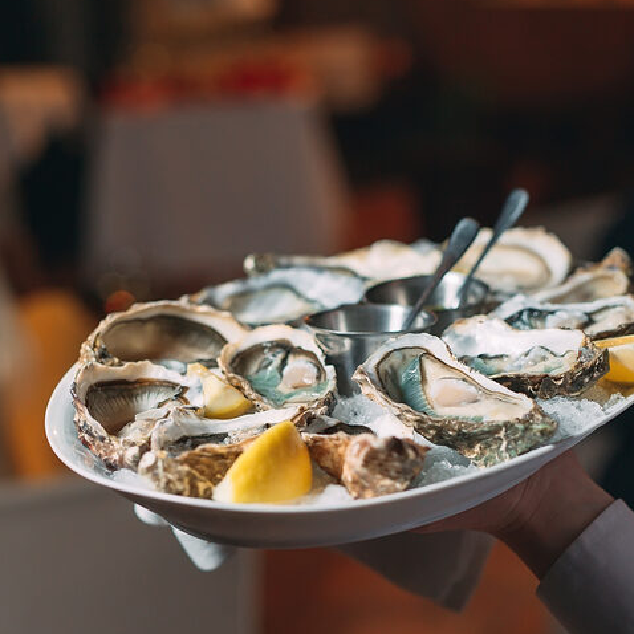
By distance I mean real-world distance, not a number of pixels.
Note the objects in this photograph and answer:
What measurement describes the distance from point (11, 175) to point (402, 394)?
399 cm

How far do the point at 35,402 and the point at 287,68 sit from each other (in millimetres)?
3488

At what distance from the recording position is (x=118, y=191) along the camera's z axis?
12.6ft

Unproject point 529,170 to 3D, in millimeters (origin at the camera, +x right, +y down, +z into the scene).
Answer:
(1105, -761, 5629)

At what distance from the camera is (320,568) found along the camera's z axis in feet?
8.32

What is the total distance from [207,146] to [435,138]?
1.90 m

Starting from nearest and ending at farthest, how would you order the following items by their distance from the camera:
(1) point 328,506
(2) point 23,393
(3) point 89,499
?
(1) point 328,506 < (3) point 89,499 < (2) point 23,393

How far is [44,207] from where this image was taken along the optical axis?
200 inches

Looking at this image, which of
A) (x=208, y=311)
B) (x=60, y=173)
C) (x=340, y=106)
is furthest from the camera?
(x=340, y=106)

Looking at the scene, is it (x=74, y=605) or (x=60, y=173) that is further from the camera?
(x=60, y=173)

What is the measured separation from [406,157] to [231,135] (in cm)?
185

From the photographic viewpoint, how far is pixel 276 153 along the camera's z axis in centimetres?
387

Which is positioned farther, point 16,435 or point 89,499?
point 16,435

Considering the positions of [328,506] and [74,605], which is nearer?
[328,506]

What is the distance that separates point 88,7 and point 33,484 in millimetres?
6068

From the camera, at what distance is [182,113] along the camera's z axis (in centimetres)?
383

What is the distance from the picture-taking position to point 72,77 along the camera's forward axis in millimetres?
5486

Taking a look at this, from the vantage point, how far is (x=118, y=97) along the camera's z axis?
3.98m

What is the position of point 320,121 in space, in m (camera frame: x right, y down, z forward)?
(0.01, -0.81, 4.53)

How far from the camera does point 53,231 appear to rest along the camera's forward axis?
16.8 feet

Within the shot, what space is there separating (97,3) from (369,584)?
17.5ft

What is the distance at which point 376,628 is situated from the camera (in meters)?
2.24

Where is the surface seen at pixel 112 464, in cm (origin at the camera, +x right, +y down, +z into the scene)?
(-10, 8, 56)
